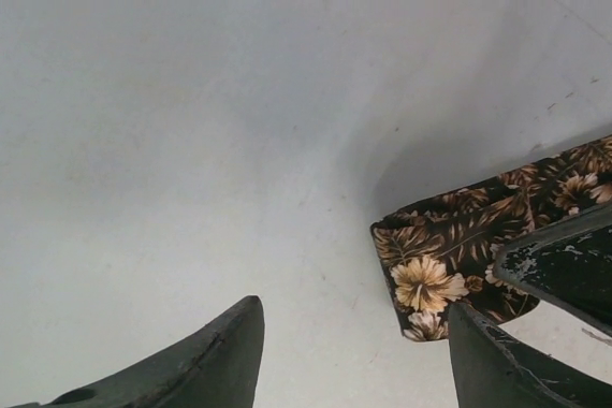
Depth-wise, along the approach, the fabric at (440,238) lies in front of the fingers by 1.8 in.
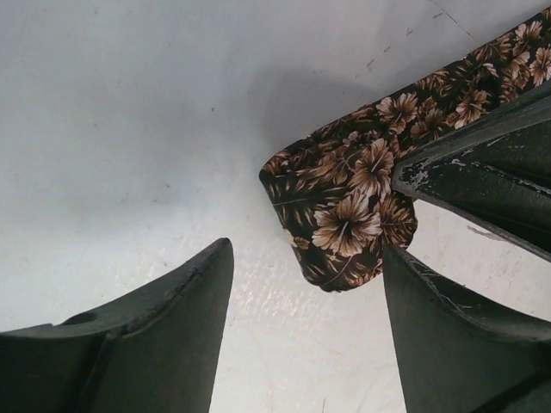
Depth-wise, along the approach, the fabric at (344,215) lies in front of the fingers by 0.4 in.
